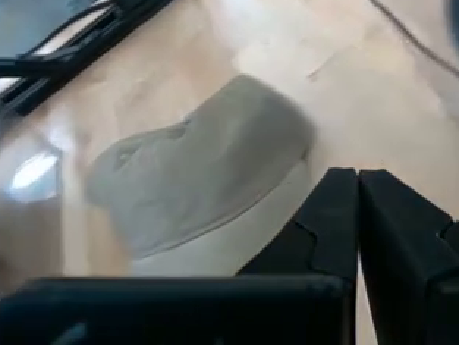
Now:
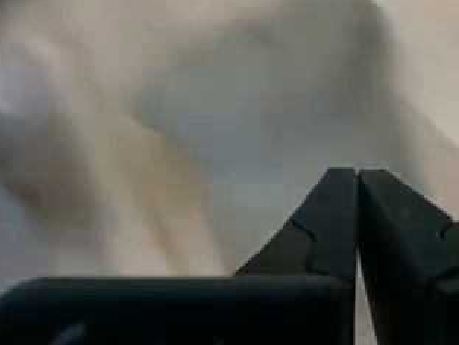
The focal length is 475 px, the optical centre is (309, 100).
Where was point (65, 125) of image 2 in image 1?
[58, 207]
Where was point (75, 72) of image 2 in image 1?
[78, 162]
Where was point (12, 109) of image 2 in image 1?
[27, 192]
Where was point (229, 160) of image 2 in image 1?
[133, 236]
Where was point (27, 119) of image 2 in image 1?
[34, 201]
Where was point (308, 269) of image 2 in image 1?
on the gripper
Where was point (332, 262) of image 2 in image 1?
on the gripper
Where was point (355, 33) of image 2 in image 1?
[257, 126]
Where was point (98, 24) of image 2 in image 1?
[106, 122]
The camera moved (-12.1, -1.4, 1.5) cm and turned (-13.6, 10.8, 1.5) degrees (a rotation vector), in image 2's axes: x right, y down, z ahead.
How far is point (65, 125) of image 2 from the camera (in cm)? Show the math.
Match in image 1: (58, 207)
Lens distortion: small
With the camera's turn undone = (58, 207) rotated by (13.6, -10.8, -1.5) degrees = (-59, 107)
Disparity in x = -59 - 65 = -124 px
Pixels from centre = -59 - 309 = -368 px
Depth = (focal length * move right - pixels from centre * move ahead) / disparity = (475 * (-12.1) - (-368) * 1.5) / (-124) = (-5747.5 - (-552)) / (-124) = -5195.5 / (-124) = 41.9 cm
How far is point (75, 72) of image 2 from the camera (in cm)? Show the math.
Match in image 1: (78, 162)
Lens distortion: small
With the camera's turn undone = (78, 162) rotated by (13.6, -10.8, -1.5) degrees = (-44, 57)
Disparity in x = -44 - 75 = -119 px
Pixels from centre = -44 - 309 = -353 px
Depth = (focal length * move right - pixels from centre * move ahead) / disparity = (475 * (-12.1) - (-353) * 1.5) / (-119) = (-5747.5 - (-529.5)) / (-119) = -5218 / (-119) = 43.8 cm
